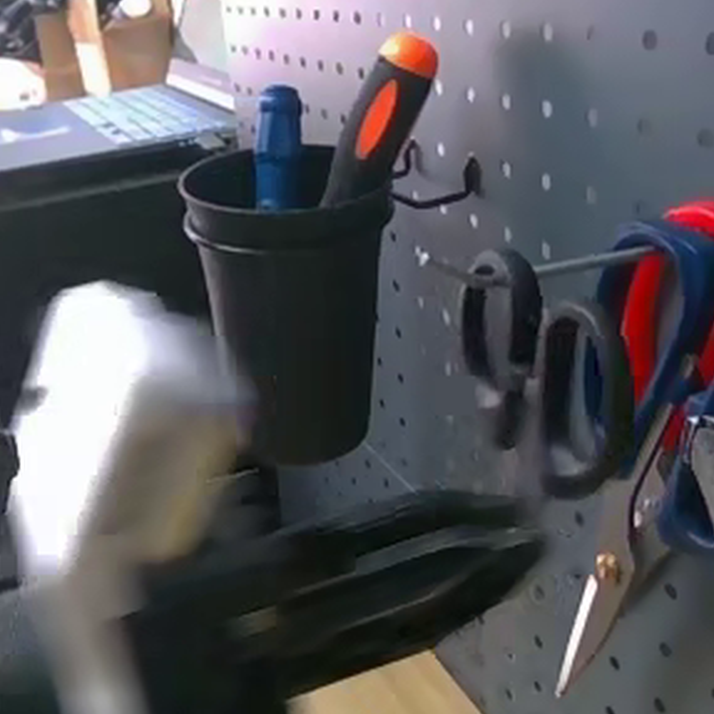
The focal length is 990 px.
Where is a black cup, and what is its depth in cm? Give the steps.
Position in the image: (289, 274)
Endpoints: (213, 315), (376, 294)
Span in pixels = sqrt((376 - 213)^2 + (315 - 294)^2) = 164 px
True span: about 6.5 cm
Distance = focal length * true span / span in pixels = 990 * 6.5 / 164 = 39.2 cm
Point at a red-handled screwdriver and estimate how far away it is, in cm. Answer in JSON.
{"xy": [394, 90], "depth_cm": 36.1}
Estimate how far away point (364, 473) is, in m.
0.564
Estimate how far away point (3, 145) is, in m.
0.905
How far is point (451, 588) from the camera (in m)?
0.244
